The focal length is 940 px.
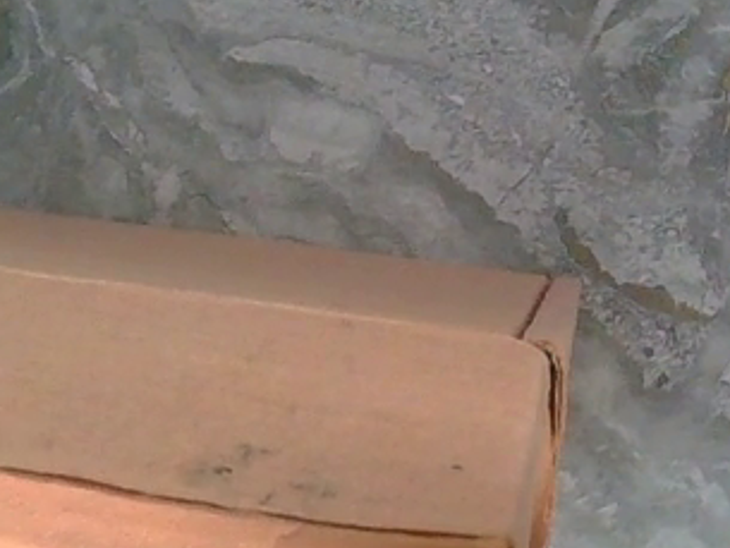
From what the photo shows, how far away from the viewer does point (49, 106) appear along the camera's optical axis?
224 millimetres

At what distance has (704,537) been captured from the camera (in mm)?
194

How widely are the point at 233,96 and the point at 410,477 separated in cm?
13.5

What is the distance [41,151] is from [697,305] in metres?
0.15

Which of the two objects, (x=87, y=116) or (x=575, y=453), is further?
(x=87, y=116)

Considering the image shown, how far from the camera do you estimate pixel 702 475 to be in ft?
0.63

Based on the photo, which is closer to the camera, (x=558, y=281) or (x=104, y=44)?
(x=558, y=281)

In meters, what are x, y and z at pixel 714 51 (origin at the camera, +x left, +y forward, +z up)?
(-0.074, 0.190, 0.047)

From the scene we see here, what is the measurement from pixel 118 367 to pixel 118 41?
0.432 ft

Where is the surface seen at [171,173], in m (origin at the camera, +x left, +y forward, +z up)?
(0.043, 0.218, 0.022)

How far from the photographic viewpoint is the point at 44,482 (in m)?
0.10

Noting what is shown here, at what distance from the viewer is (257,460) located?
9.9 centimetres

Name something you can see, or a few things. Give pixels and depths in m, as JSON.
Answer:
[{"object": "box", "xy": [142, 381], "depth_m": 0.106}]

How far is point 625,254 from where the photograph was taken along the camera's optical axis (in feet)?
0.64

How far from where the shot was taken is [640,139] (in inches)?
7.63

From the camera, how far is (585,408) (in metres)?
0.20

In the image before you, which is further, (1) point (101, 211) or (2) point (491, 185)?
(1) point (101, 211)
